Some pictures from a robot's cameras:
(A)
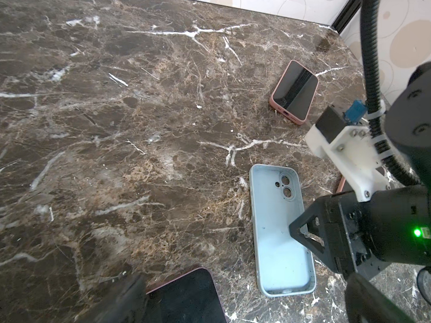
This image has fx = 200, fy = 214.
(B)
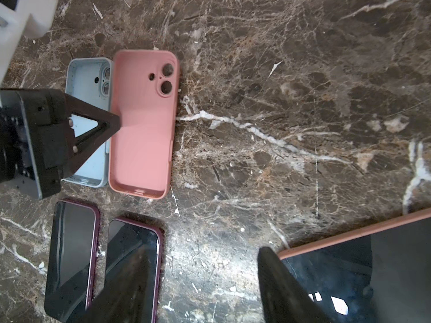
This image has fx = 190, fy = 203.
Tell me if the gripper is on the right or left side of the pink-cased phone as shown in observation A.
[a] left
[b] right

[a]

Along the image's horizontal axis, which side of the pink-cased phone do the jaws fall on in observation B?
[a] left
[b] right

[b]

